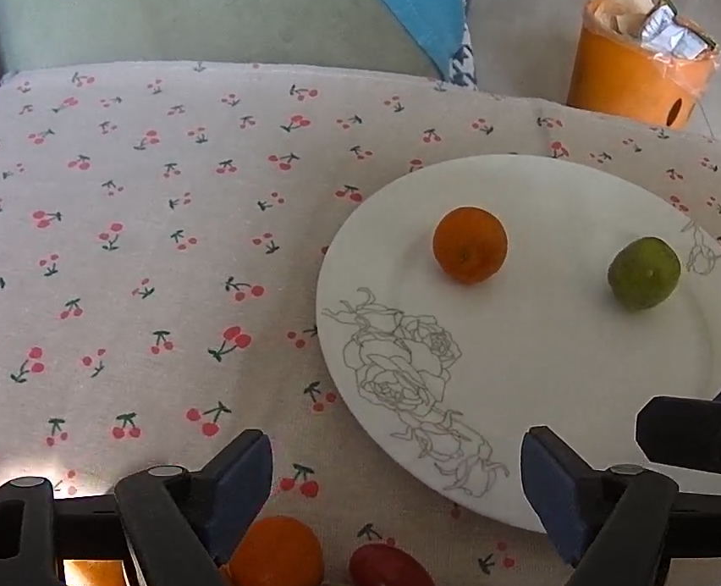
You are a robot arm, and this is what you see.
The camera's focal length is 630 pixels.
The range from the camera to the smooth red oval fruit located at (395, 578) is 17.8 centimeters.
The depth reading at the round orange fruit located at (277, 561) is 17.5 centimeters.
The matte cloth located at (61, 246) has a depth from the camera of 28.2 centimeters.
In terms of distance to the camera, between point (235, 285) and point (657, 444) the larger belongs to point (235, 285).
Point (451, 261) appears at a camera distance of 27.2 centimeters.
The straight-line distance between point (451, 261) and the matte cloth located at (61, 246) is 18.5 centimeters.
